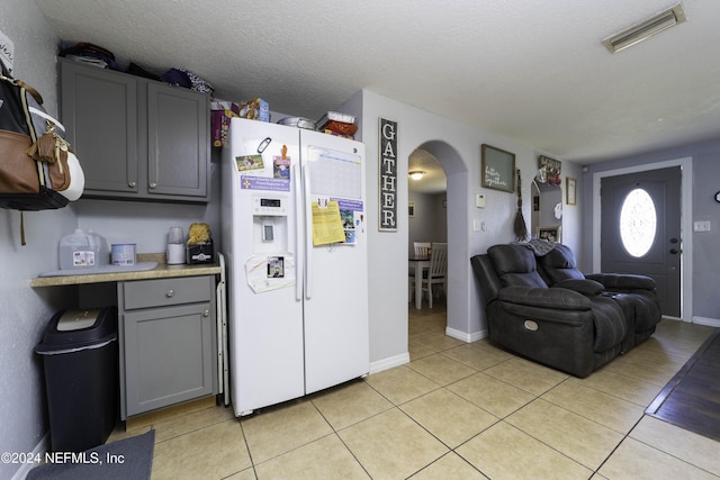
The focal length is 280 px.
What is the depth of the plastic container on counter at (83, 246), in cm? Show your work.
Opposite edges: (58, 249), (108, 249)
Real size ≈ 30.3 cm
Size in pixels = 108 - 58 = 50 px
Distance = focal length · real size / size in pixels = 280 · 30.3 / 50 = 169.7 cm
